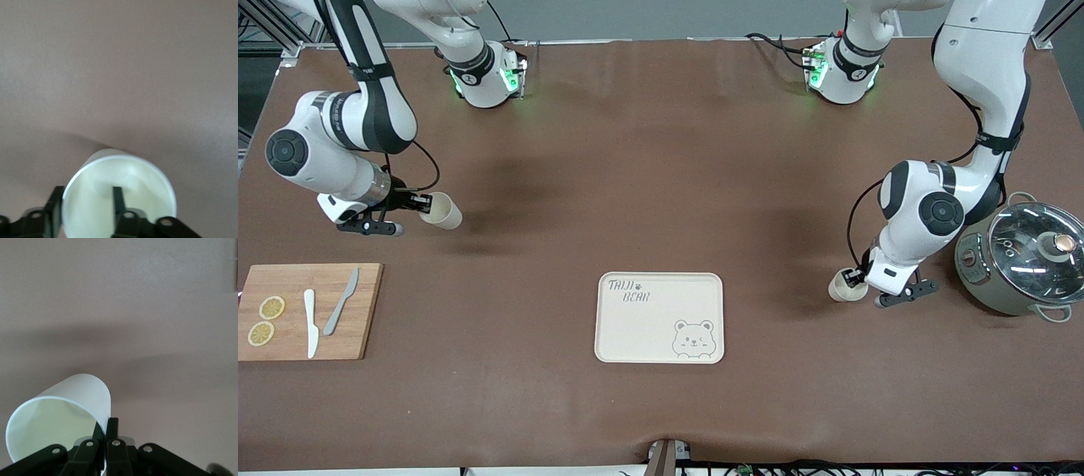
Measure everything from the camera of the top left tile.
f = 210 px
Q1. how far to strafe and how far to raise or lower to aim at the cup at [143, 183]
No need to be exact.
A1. 5 centimetres to the right and 1 centimetre up

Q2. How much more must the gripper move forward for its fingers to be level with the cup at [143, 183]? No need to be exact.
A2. 3 centimetres

